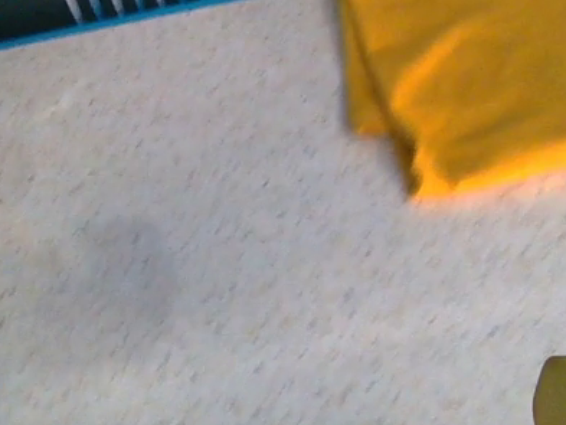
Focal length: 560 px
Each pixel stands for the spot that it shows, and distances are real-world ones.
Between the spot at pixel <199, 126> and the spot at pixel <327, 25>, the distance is 5 inches.
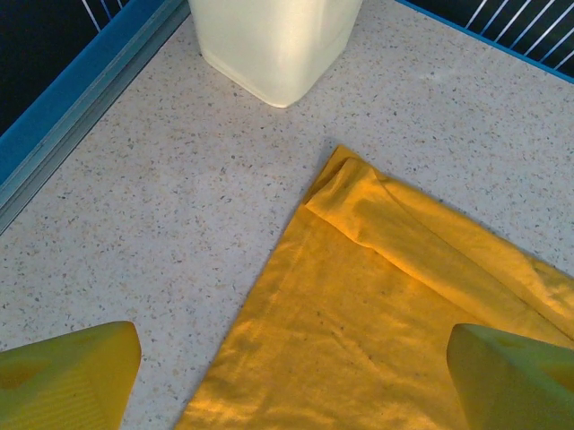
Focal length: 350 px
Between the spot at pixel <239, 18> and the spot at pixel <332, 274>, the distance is 8 inches.
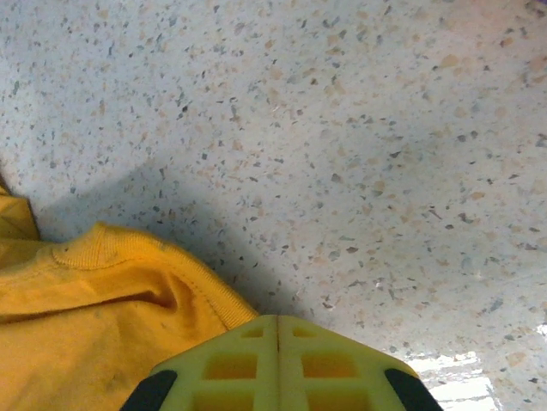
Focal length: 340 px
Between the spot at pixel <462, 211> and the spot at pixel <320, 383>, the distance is 3 inches.
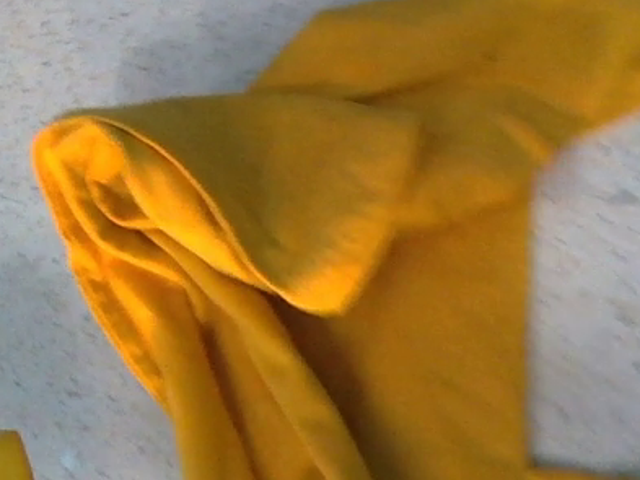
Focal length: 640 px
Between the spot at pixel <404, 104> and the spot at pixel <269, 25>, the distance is 4 inches.
